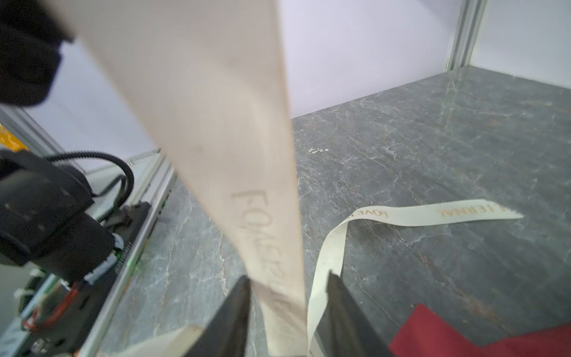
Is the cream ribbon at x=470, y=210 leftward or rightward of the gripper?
Pretty sure it's right.
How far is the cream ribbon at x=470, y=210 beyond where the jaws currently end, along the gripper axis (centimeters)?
10.9 cm or so.
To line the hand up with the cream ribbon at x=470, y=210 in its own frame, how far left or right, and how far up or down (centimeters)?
You'd move 19.6 cm to the right and 4.2 cm down.
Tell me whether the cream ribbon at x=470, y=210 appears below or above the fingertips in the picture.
The cream ribbon at x=470, y=210 appears above the fingertips in the picture.
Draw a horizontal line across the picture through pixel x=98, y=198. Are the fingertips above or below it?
In the picture, the fingertips are below pixel x=98, y=198.
